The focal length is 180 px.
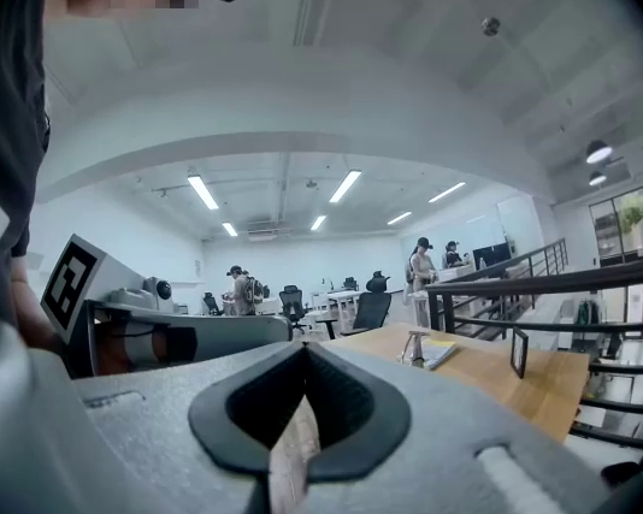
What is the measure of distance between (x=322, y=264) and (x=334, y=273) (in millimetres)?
478

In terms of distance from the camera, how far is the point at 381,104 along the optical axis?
4.073 ft

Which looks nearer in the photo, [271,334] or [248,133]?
[271,334]

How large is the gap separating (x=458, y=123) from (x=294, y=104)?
1.952 metres

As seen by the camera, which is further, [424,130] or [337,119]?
[424,130]

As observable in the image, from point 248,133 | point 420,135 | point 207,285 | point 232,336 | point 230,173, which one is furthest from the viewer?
point 207,285

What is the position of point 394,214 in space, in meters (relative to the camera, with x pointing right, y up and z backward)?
(2.365, 1.346, -5.631)

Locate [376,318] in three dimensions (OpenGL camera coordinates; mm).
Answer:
(516, -576, -1646)

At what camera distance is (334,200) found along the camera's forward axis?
3643 millimetres

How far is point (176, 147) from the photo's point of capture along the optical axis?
0.838 m

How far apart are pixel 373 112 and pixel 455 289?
1.433 m

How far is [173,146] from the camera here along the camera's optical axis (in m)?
0.820

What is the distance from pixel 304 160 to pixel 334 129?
231.5 centimetres

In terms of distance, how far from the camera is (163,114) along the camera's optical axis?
0.765m

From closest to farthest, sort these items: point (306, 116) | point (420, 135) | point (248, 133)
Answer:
point (248, 133) < point (306, 116) < point (420, 135)

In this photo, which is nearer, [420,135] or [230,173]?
[420,135]

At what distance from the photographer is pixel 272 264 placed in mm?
5195

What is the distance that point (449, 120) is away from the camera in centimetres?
152.3

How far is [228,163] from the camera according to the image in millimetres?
2576

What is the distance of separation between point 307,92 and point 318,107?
18.1 cm

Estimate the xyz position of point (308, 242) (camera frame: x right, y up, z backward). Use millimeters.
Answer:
(-381, 438, -5486)

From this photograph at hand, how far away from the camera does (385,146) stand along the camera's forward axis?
49.95 inches

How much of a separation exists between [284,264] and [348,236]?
2182 millimetres
